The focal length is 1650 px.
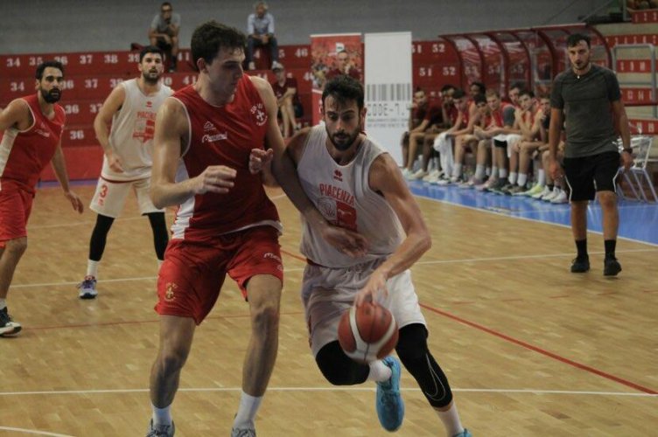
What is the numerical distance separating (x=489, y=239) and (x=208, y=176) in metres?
10.8

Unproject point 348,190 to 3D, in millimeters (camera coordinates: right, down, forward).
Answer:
(86, -121, 7213)

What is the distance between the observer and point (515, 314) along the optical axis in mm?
11755

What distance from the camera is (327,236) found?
23.6 feet

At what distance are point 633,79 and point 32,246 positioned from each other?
13086 millimetres

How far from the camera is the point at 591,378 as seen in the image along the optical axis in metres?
9.10

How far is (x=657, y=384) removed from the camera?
8883 mm

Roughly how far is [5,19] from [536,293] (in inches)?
933

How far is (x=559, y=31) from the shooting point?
25.5 metres

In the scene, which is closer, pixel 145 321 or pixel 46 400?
pixel 46 400

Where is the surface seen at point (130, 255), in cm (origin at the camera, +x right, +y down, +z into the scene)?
(-198, 37, 1647)

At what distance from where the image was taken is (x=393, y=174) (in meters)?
7.01

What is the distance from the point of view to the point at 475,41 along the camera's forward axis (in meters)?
28.4

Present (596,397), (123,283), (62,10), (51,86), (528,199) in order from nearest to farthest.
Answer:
(596,397) → (51,86) → (123,283) → (528,199) → (62,10)

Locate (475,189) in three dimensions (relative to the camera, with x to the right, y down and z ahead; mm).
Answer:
(2132, -426, 23979)

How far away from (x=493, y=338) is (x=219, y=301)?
3.02m

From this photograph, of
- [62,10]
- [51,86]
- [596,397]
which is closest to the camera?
[596,397]

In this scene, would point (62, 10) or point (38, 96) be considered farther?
point (62, 10)

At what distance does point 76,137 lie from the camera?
31197 mm

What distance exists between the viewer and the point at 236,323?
461 inches

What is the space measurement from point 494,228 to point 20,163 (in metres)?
7.76

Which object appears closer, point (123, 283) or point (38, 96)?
point (38, 96)

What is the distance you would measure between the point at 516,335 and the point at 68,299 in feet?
13.5
